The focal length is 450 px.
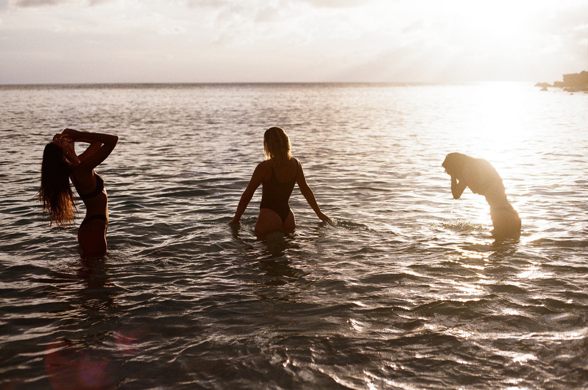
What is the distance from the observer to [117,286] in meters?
6.16

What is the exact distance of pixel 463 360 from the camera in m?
4.31

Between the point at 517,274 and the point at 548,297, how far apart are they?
785 millimetres

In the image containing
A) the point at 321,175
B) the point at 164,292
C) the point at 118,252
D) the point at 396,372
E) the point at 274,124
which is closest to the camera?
the point at 396,372

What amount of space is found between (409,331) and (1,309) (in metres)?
4.93

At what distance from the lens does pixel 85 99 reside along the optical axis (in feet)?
256

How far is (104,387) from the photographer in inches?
157

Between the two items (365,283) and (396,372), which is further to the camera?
(365,283)

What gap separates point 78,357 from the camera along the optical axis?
176 inches

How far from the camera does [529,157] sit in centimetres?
1760

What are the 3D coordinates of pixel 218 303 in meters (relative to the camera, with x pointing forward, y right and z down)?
(5.68, -0.96, 1.37)

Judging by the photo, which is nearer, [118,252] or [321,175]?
[118,252]

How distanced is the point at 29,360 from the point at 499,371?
4.52 metres

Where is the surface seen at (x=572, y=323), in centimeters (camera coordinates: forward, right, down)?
(494, 307, 141)

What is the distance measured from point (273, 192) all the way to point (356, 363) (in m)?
4.20

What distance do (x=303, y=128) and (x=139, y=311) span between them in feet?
88.4

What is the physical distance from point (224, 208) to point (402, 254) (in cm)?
489

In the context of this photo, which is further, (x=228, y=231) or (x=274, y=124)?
(x=274, y=124)

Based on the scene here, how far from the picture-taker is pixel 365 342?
4.68 meters

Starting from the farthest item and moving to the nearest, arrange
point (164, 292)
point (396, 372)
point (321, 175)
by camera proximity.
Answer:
point (321, 175) > point (164, 292) > point (396, 372)

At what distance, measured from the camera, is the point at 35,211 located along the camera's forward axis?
1020cm

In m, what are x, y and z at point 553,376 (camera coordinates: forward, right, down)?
(4.01, 2.32, 1.62)

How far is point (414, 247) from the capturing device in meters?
7.69
